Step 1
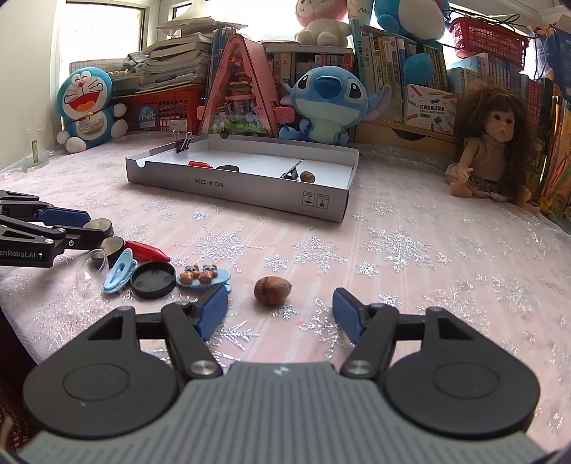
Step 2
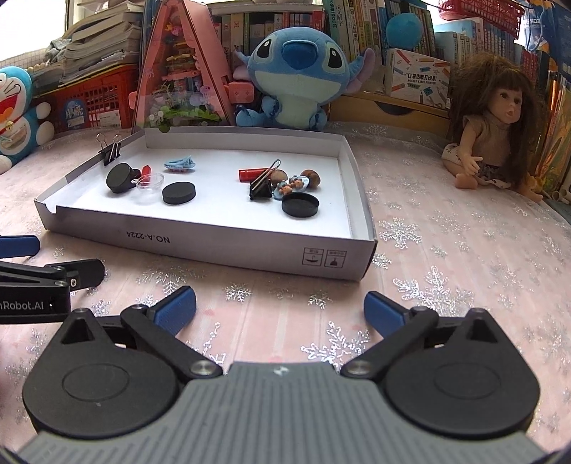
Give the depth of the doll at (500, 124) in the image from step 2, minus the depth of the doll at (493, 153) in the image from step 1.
-6.9 centimeters
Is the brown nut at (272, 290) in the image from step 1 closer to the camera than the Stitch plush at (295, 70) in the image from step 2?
yes
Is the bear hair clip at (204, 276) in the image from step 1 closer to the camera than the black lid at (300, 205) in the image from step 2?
yes
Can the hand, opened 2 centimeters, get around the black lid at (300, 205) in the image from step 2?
no
